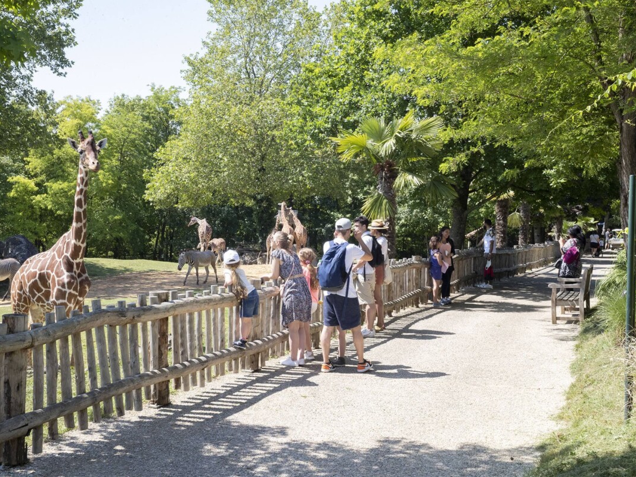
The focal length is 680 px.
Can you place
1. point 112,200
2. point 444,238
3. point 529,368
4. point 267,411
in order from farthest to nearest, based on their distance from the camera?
1. point 112,200
2. point 444,238
3. point 529,368
4. point 267,411

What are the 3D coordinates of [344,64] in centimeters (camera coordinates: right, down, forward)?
(96, -638, 2483)

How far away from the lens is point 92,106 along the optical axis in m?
45.3

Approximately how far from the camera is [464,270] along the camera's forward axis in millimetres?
22067

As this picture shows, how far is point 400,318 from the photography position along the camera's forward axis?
14.6 metres

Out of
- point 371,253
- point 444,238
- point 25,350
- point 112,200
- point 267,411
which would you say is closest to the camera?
point 25,350

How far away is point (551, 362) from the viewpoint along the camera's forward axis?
9828 mm

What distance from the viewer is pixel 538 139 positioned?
12.6 m

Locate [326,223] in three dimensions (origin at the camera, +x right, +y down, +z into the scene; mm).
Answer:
(624, -1141, 50920)

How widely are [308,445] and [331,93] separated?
66.5 ft

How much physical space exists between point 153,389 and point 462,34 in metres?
9.84

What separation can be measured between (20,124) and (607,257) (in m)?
37.2

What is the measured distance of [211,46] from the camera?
4350 cm

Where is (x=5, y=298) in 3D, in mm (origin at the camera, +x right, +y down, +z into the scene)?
(-10148, 1946, 21894)

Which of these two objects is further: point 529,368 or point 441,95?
point 441,95

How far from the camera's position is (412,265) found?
53.1 feet

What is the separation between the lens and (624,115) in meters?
11.6

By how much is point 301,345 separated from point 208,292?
1596mm

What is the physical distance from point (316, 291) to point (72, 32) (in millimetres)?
18283

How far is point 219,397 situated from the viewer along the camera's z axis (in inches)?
306

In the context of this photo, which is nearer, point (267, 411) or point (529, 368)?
point (267, 411)

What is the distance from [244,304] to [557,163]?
1335 cm

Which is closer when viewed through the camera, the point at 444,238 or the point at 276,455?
the point at 276,455
